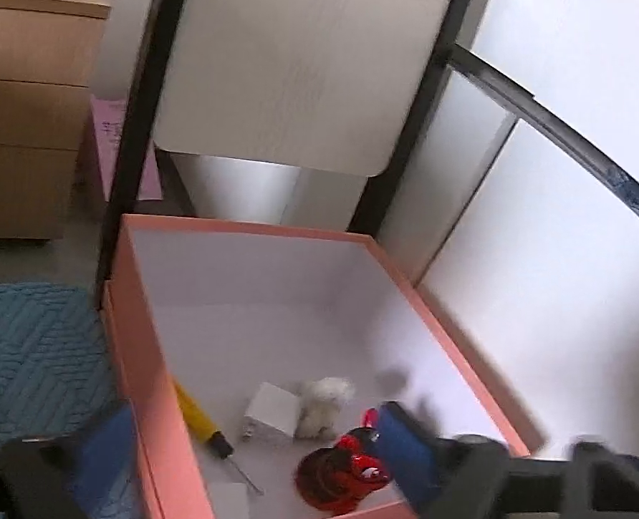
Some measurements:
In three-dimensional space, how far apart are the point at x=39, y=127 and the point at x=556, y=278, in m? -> It's about 0.931 m.
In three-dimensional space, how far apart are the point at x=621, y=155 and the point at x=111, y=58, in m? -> It's about 1.286 m.
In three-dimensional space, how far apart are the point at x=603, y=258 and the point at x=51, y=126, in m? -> It's about 0.962 m.
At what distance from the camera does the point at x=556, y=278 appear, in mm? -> Somewhere near 501 mm.
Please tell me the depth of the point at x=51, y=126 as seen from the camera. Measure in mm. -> Approximately 943 mm.
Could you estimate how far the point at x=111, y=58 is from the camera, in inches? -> Its depth is about 51.6 in.
